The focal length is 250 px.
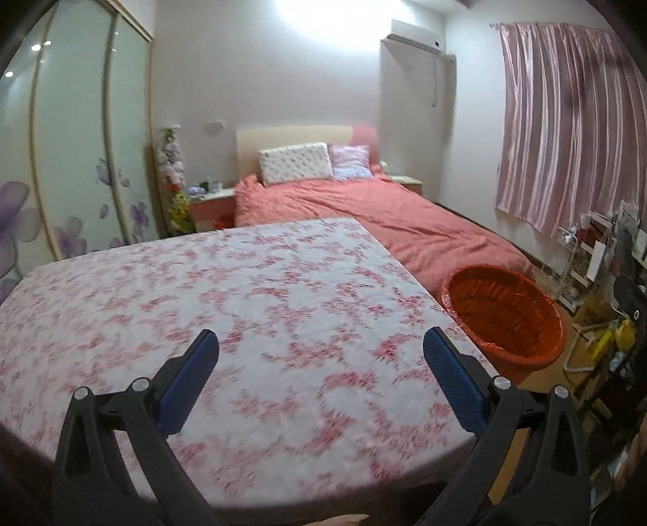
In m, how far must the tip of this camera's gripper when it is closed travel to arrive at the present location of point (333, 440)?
0.133

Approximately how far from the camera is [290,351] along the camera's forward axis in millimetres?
279

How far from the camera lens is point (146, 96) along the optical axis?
4.879 feet

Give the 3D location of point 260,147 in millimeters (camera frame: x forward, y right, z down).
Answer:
(2116, -587, -1107)

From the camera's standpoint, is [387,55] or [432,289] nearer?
[432,289]

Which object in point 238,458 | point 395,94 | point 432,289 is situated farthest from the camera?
point 395,94

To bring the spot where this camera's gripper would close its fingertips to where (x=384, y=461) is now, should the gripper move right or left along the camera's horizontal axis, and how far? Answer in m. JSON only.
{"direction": "right", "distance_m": 0.054}

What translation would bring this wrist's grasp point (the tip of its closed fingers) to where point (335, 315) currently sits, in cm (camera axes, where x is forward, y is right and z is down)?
(20.4, 1.8, 3.3)

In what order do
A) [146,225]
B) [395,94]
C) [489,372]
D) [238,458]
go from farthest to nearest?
[395,94], [146,225], [489,372], [238,458]

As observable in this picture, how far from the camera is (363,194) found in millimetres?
1891

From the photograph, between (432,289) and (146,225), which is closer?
(432,289)

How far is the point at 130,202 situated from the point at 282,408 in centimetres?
199.5

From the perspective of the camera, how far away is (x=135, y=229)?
1.523m

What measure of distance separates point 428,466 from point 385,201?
174.4cm

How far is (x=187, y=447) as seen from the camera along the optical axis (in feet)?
0.520

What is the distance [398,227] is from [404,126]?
6.443ft

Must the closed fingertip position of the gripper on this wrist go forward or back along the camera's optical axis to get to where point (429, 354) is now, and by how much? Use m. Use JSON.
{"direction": "back", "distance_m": 0.023}

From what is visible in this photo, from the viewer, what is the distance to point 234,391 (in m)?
0.224

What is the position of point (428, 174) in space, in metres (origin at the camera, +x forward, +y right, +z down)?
(2.915, 1.384, -1.192)

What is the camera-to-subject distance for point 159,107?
5.390 ft

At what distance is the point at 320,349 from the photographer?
281mm

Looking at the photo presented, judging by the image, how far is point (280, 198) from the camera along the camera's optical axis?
176.7 centimetres

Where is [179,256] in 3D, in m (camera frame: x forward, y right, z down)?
(0.475, -0.308, -0.019)

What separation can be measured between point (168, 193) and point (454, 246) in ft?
7.878

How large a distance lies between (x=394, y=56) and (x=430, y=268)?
2.712 metres

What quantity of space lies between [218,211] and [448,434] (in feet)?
7.259

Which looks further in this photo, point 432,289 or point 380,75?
point 380,75
